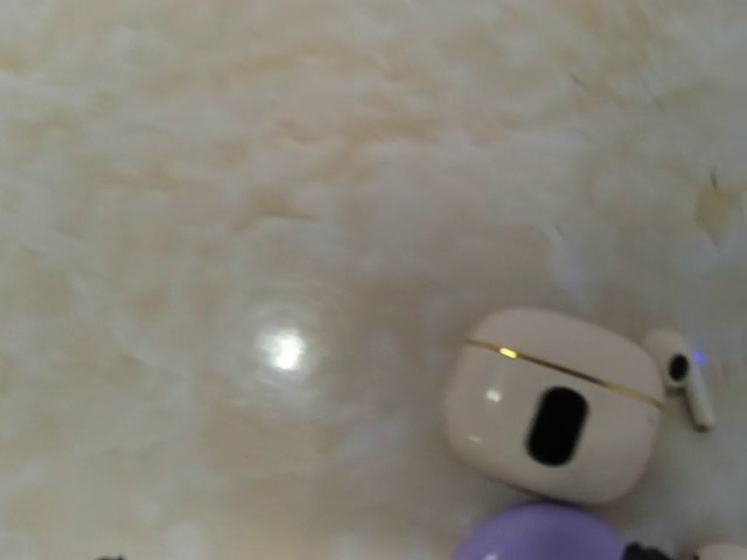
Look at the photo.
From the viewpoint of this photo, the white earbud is 14 centimeters away.
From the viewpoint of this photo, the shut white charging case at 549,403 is 14 centimeters away.
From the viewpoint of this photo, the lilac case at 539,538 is 14 centimeters away.
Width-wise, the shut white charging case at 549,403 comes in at 5 centimeters.
